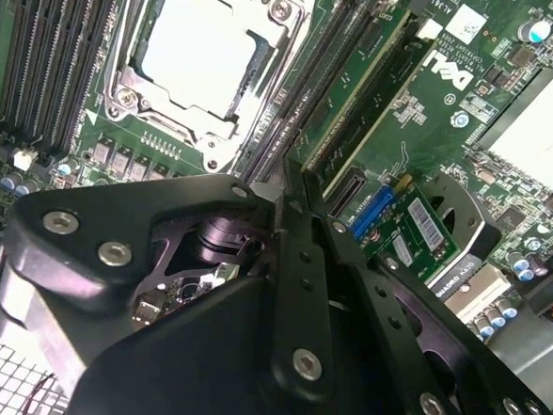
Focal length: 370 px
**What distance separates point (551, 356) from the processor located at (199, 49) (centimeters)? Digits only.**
24.4

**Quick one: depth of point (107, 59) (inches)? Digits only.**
6.8

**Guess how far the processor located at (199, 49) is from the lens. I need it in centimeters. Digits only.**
16.2

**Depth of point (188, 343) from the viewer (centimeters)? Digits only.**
6.6

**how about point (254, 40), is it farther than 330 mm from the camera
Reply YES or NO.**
NO.

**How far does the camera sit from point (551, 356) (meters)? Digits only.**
0.207

